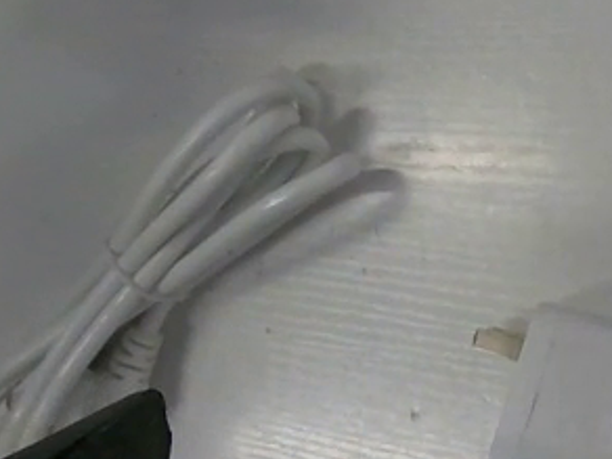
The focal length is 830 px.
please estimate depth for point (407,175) About 0.271 metres.
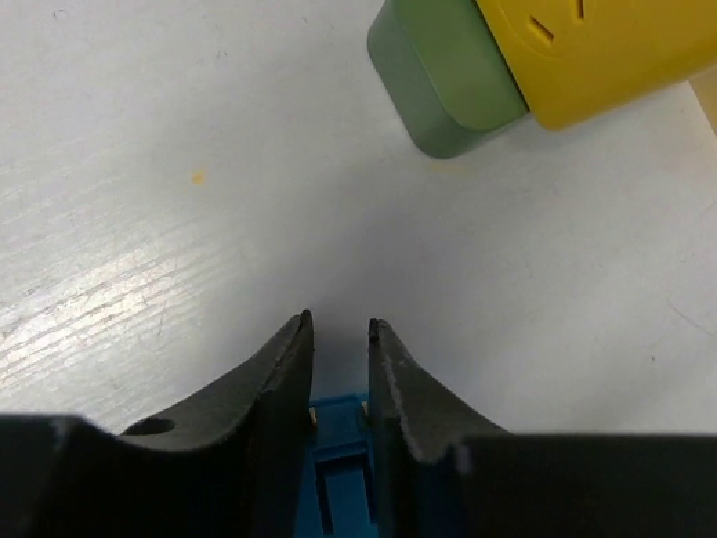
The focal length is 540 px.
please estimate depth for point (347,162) About 0.156 metres.
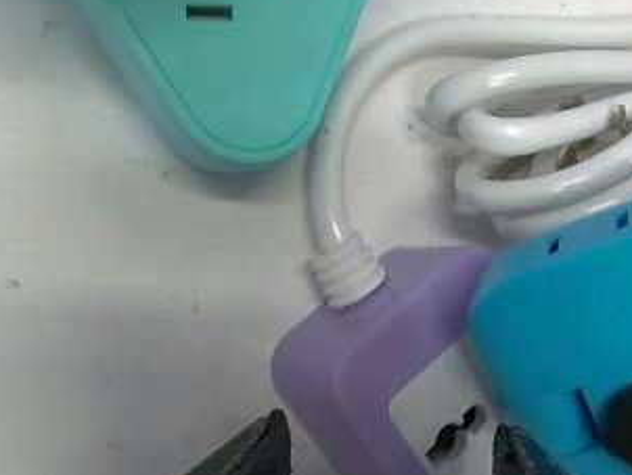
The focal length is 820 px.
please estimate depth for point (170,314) About 0.173 metres.
